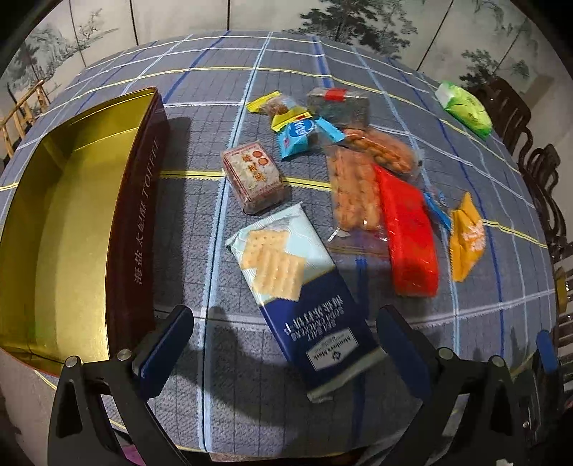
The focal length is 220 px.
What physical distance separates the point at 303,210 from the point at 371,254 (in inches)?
2.44

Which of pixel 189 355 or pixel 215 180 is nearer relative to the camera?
pixel 189 355

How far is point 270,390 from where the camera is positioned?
118 millimetres

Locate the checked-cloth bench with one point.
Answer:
(483, 179)

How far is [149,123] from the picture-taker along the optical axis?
132 millimetres

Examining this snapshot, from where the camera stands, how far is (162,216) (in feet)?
0.495

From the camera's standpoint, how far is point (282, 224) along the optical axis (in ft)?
0.469

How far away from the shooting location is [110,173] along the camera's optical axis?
157 millimetres

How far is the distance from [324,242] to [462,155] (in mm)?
310

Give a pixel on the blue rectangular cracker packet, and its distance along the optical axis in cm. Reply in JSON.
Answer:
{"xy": [301, 293], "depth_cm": 12.8}

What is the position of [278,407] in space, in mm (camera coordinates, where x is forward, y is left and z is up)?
(114, 5, -105)

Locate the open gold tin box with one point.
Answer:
(64, 222)

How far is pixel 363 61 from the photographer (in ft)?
1.093

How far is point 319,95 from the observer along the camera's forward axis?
0.576 feet

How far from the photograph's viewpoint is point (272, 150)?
0.188 m

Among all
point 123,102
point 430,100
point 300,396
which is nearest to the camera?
point 300,396

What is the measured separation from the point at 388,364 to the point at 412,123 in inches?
12.24

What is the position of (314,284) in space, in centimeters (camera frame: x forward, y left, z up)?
(13.1, -1.8, -2.5)

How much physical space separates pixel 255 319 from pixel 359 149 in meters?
0.178

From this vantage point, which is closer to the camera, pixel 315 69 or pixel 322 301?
pixel 322 301
